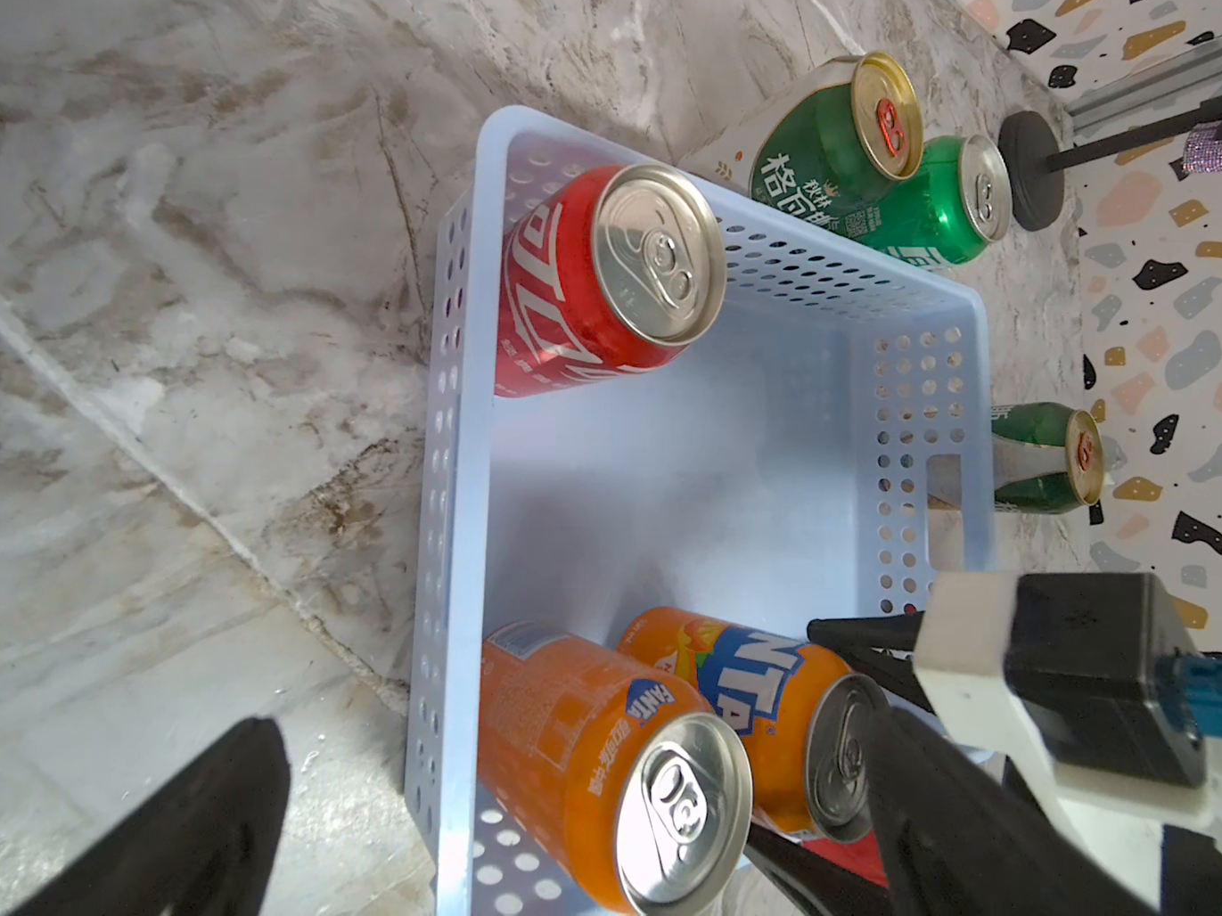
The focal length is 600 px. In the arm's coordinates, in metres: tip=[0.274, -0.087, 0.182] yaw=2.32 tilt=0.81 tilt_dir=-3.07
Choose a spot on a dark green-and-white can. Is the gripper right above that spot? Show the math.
Dark green-and-white can: pixel (1050, 468)
Spot straight below the gripper: (335, 592)
Error right in the image ~ 0.368 m
Error up in the image ~ 0.047 m
Image right, in the arm's axes = (cos(yaw), sin(yaw)) = (cos(2.32), sin(2.32)) = (-0.681, 0.732)
Image up, in the arm's axes = (-sin(yaw), cos(yaw)) = (-0.732, -0.681)
Move = error right * image right + error up * image up = 0.368 * (-0.681, 0.732) + 0.047 * (-0.732, -0.681) = (-0.285, 0.237) m
New position = tip + move = (0.274, -0.087) + (-0.285, 0.237) = (-0.011, 0.150) m
Length of the move = sqrt((-0.285)**2 + 0.237**2) = 0.371 m
Lined up (within 0.02 m)? 0.371 >= 0.02, so no
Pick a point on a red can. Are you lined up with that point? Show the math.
Red can: pixel (616, 253)
Spot straight below the gripper: (335, 592)
Error right in the image ~ 0.050 m
Error up in the image ~ 0.102 m
Image right, in the arm's axes = (cos(yaw), sin(yaw)) = (cos(2.32), sin(2.32)) = (-0.681, 0.732)
Image up, in the arm's axes = (-sin(yaw), cos(yaw)) = (-0.732, -0.681)
Move = error right * image right + error up * image up = 0.050 * (-0.681, 0.732) + 0.102 * (-0.732, -0.681) = (-0.109, -0.033) m
New position = tip + move = (0.274, -0.087) + (-0.109, -0.033) = (0.165, -0.120) m
Length of the move = sqrt((-0.109)**2 + (-0.033)**2) = 0.114 m
Lined up (within 0.02 m)? 0.114 >= 0.02, so no
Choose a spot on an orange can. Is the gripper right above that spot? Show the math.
Orange can: pixel (611, 757)
Spot straight below the gripper: (335, 592)
Error right in the image ~ 0.056 m
Error up in the image ~ -0.035 m
Image right, in the arm's axes = (cos(yaw), sin(yaw)) = (cos(2.32), sin(2.32)) = (-0.681, 0.732)
Image up, in the arm's axes = (-sin(yaw), cos(yaw)) = (-0.732, -0.681)
Move = error right * image right + error up * image up = 0.056 * (-0.681, 0.732) + (-0.035) * (-0.732, -0.681) = (-0.013, 0.065) m
New position = tip + move = (0.274, -0.087) + (-0.013, 0.065) = (0.261, -0.022) m
Length of the move = sqrt((-0.013)**2 + 0.065**2) = 0.066 m
Lined up (within 0.02 m)? 0.066 >= 0.02, so no
